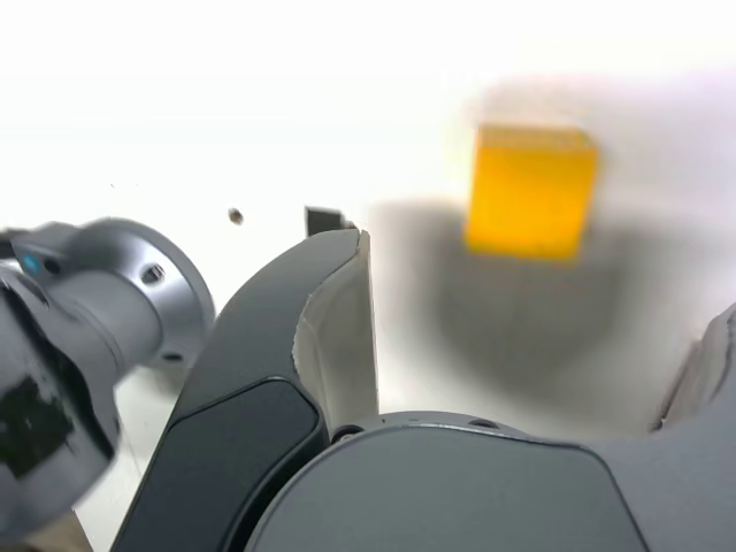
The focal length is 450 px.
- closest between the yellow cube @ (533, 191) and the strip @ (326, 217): the yellow cube
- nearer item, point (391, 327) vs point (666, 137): point (666, 137)
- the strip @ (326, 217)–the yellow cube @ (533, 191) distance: 105mm
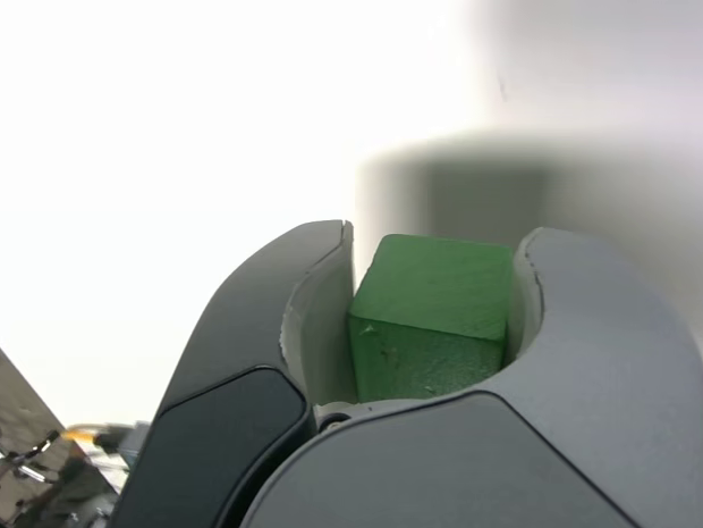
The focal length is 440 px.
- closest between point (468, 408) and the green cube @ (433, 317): point (468, 408)
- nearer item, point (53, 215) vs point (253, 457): point (253, 457)
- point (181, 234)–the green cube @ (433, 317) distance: 189mm
